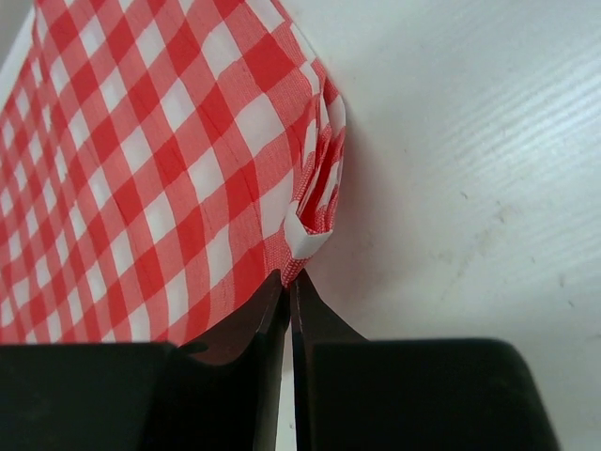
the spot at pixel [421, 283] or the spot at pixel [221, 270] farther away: The spot at pixel [221, 270].
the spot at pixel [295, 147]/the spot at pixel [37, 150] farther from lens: The spot at pixel [37, 150].
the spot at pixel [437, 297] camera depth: 0.171 m.
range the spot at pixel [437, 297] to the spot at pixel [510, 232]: 0.042 m.
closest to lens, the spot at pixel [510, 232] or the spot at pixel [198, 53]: The spot at pixel [510, 232].
